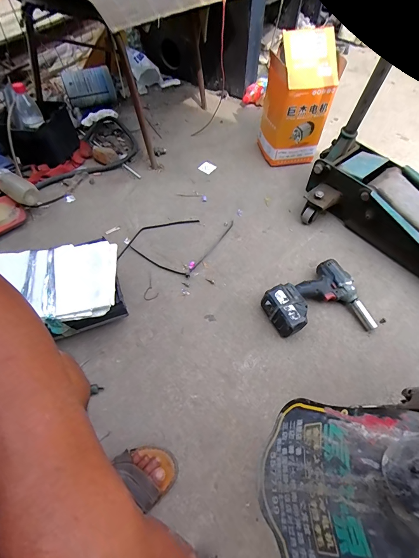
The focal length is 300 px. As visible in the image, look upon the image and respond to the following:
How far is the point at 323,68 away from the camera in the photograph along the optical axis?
2.701 feet

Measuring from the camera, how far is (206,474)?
0.585m

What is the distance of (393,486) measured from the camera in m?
0.296

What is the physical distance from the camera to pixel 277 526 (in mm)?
401

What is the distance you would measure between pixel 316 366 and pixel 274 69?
2.703 ft

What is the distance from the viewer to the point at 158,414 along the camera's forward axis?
0.636m

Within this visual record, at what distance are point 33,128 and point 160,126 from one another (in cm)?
43.2

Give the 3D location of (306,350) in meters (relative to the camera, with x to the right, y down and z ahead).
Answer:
(0.229, 0.171, 0.707)

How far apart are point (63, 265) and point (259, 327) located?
1.556 feet

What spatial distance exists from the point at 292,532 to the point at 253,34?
1364mm

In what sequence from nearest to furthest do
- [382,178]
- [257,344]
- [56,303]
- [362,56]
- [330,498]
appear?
1. [330,498]
2. [56,303]
3. [257,344]
4. [382,178]
5. [362,56]

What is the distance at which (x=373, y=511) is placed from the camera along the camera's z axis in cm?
31.7

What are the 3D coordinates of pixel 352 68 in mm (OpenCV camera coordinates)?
(661, -977, 1371)

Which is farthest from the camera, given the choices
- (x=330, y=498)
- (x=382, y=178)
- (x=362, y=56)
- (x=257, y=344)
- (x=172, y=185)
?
(x=362, y=56)

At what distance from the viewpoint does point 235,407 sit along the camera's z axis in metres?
0.645

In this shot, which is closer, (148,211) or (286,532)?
(286,532)

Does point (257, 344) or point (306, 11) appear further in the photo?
point (306, 11)

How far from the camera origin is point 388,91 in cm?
125.1

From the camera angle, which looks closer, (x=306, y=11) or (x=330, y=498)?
(x=330, y=498)

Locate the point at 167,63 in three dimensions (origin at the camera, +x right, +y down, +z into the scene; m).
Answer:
(-0.176, -0.895, 1.237)

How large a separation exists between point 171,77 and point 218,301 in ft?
3.467

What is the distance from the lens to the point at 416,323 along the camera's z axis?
2.426 feet

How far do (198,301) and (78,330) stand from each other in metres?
0.289
